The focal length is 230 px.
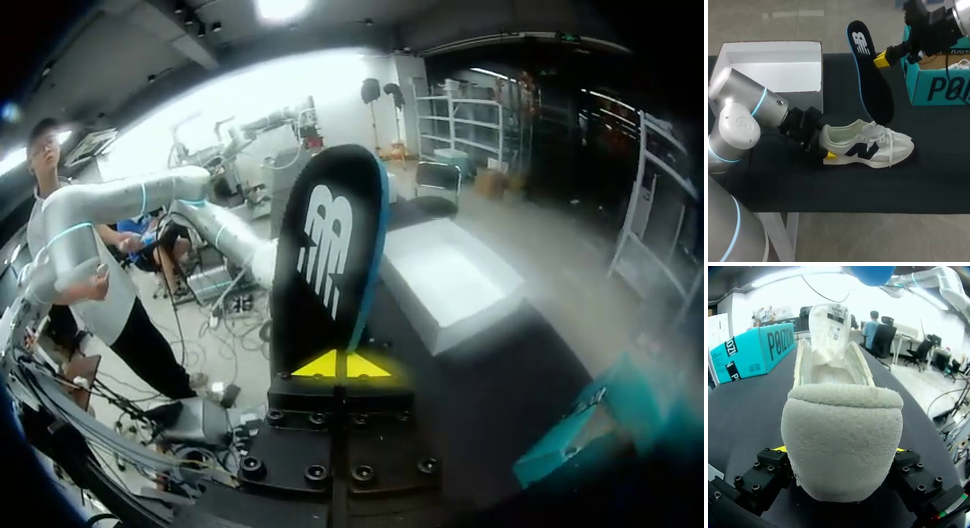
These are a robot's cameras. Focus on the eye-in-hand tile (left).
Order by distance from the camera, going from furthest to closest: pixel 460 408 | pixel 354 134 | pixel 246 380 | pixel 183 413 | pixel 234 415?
pixel 354 134 → pixel 246 380 → pixel 234 415 → pixel 183 413 → pixel 460 408

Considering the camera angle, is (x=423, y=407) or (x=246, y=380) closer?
(x=423, y=407)

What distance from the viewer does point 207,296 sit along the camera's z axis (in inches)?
71.90

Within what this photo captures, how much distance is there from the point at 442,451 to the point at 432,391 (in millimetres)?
133

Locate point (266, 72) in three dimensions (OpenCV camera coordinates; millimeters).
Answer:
(-1396, -3462, 2909)

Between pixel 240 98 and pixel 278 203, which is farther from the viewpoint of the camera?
pixel 240 98

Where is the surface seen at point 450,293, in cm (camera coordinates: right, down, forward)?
(27.1, 7.4, 55.0)

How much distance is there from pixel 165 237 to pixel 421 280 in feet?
6.956

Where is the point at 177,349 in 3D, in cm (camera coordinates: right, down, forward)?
(-138.1, 70.2, 146.3)

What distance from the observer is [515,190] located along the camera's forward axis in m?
2.595

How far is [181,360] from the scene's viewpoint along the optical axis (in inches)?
54.33

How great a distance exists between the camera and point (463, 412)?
13.30 inches

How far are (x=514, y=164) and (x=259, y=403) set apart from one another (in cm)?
386.7

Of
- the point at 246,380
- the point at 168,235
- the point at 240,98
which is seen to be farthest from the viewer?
the point at 240,98

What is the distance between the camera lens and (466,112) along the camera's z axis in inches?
113.60

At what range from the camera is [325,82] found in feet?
10.783

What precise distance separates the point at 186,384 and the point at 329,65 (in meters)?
4.922

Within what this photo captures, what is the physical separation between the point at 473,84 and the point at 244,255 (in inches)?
175.46

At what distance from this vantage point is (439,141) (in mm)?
3816

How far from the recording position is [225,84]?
2.804m

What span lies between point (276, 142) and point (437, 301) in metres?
3.991

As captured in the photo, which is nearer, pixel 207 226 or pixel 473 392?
pixel 473 392

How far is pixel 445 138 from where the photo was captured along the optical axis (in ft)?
11.631
